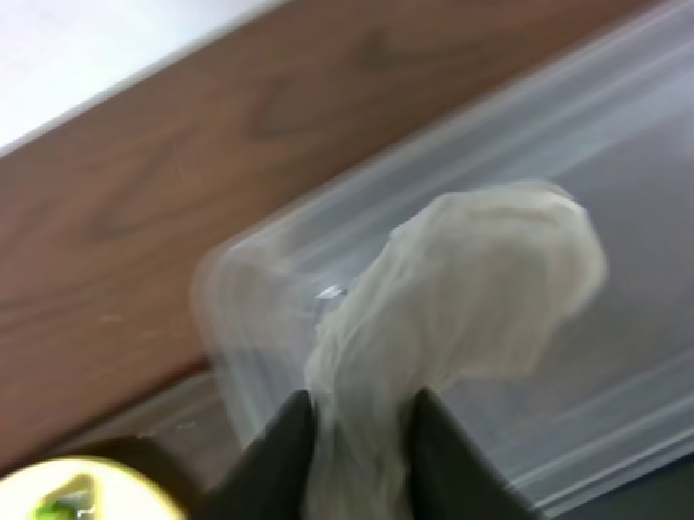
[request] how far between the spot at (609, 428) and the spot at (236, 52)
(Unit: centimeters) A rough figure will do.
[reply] 34 cm.
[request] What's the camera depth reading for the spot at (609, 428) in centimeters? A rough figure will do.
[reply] 23 cm.
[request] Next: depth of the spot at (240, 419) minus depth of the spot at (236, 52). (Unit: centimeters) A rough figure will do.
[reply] -7 cm.
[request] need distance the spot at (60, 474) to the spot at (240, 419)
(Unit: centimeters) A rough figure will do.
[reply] 11 cm.
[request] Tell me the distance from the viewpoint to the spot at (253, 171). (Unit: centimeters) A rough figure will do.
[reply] 32 cm.
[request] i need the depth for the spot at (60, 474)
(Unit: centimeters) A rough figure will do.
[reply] 27 cm.
